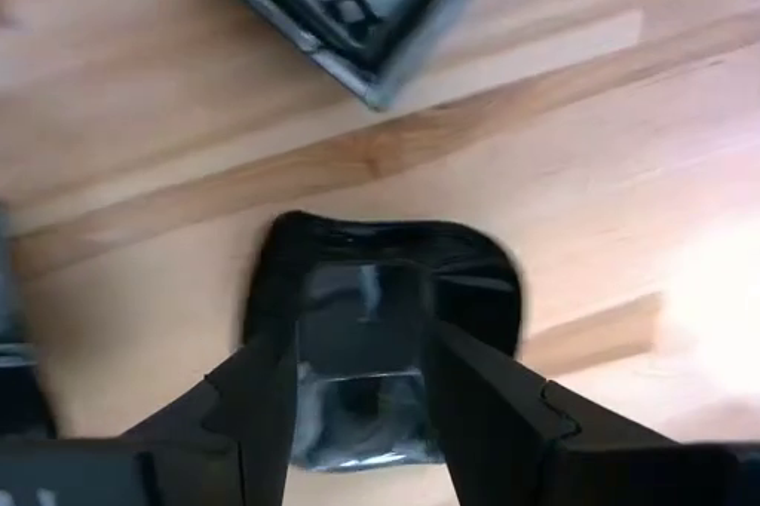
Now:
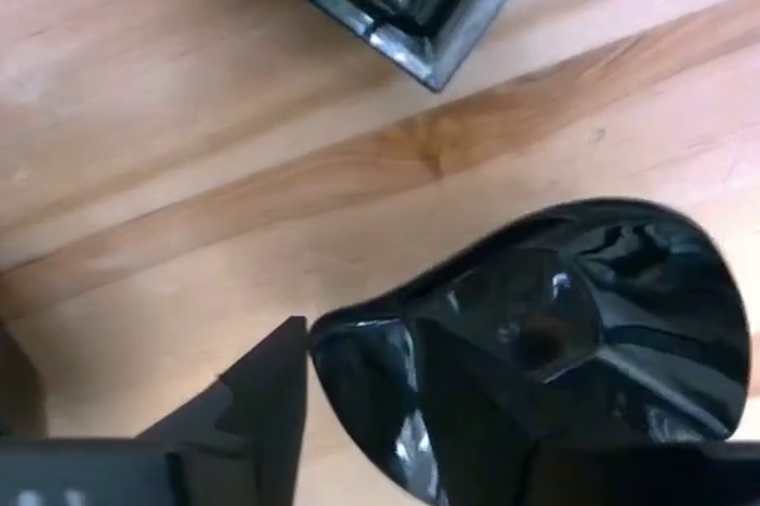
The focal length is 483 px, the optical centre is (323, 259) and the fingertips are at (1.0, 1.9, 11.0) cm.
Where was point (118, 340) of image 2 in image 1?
[110, 303]
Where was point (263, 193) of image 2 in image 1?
[239, 183]
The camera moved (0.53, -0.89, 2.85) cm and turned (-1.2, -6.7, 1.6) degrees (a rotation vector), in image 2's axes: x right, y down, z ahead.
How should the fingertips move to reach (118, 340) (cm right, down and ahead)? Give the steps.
Same point in image 1: (110, 303)
Lens distortion: small
Corrected for the turn = (110, 303) rotated by (1.2, 6.7, -1.6) degrees = (176, 296)
Shift in x = 176 - 118 = 58 px
Pixels from centre = 176 - 323 = -147 px
Depth = (focal length * move right - pixels from centre * move ahead) / shift = (483 * 0.53 - (-147) * 2.85) / 58 = (255.99 - (-418.95)) / 58 = 674.94 / 58 = 11.6 cm
Right of the camera = (x - centre x) * depth / focal length = (118 - 323) * 11.6 / 483 = -4.9 cm
Down from the camera = (y - centre y) * depth / focal length = (340 - 259) * 11.6 / 483 = 1.9 cm
From the fingertips = (right, down, depth) - fingertips = (-4.9, 1.9, 11.6) - (1.0, 1.9, 11.0) = (-5.9, 0.0, 0.6) cm
Between the fingers? no
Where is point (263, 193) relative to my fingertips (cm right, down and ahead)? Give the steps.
Same point in image 1: (239, 183)
Lens distortion: small
Corrected for the turn = (239, 183) rotated by (1.2, 6.7, -1.6) degrees = (294, 175)
Shift in x = 294 - 263 = 31 px
Pixels from centre = 294 - 323 = -29 px
Depth = (focal length * move right - pixels from centre * move ahead) / shift = (483 * 0.53 - (-29) * 2.85) / 31 = (255.99 - (-82.65)) / 31 = 338.64 / 31 = 10.9 cm
Right of the camera = (x - centre x) * depth / focal length = (263 - 323) * 10.9 / 483 = -1.4 cm
Down from the camera = (y - centre y) * depth / focal length = (193 - 259) * 10.9 / 483 = -1.5 cm
From the fingertips = (right, down, depth) - fingertips = (-1.4, -1.5, 10.9) - (1.0, 1.9, 11.0) = (-2.4, -3.4, -0.1) cm
Between the fingers? no
